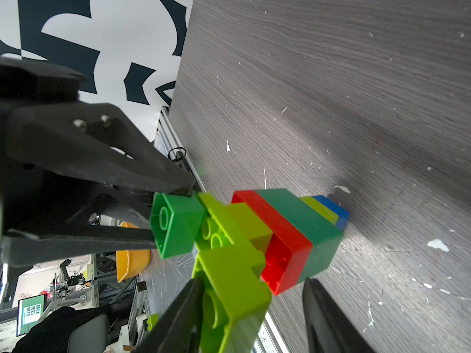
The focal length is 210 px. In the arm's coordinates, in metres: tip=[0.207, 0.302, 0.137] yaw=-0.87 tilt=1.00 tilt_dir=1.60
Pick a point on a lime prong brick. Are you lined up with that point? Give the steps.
Lime prong brick: pixel (232, 291)
Where the gripper would land, going straight down: (258, 288)
Error right in the picture ≈ 0.006 m, after correcting for the viewing angle (in raw pixels, the point is left of the landing spot)
Error up in the picture ≈ 0.005 m
Picture right, in the arm's axes = (cos(yaw), sin(yaw)) = (cos(-0.87), sin(-0.87)) = (0.645, -0.764)
Picture up, in the arm's axes = (-sin(yaw), cos(yaw)) = (0.764, 0.645)
Move = error right × picture right + error up × picture up = 0.006 × (0.645, -0.764) + 0.005 × (0.764, 0.645) = (0.008, -0.001) m
Goal = tip + move = (0.207, 0.302) + (0.008, -0.001) = (0.215, 0.301) m
Distance to move = √(0.008² + (-0.001)²) = 0.008 m
Lined up (within 0.02 m)? 0.008 < 0.02, so yes
